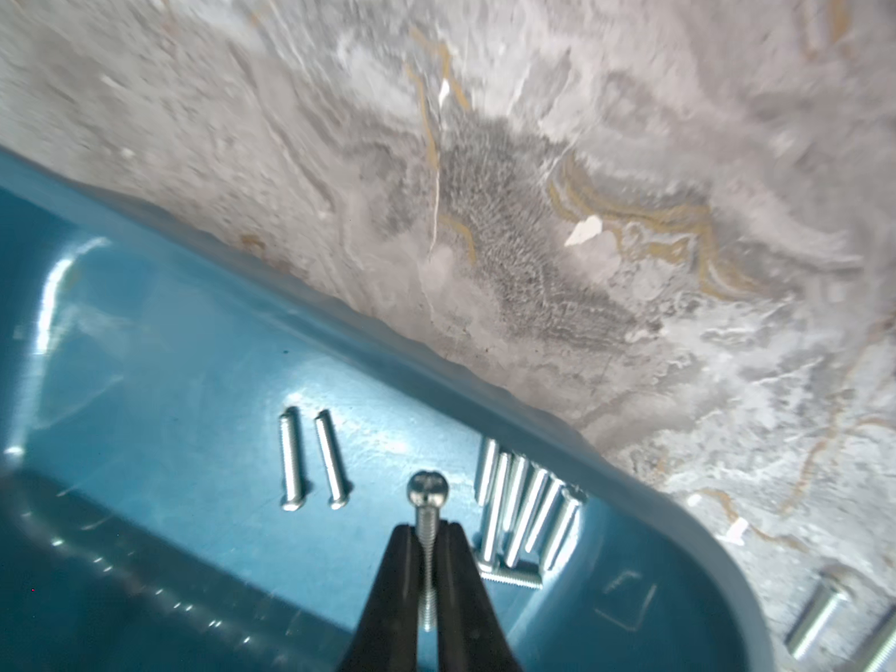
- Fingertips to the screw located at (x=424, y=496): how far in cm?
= 1.7
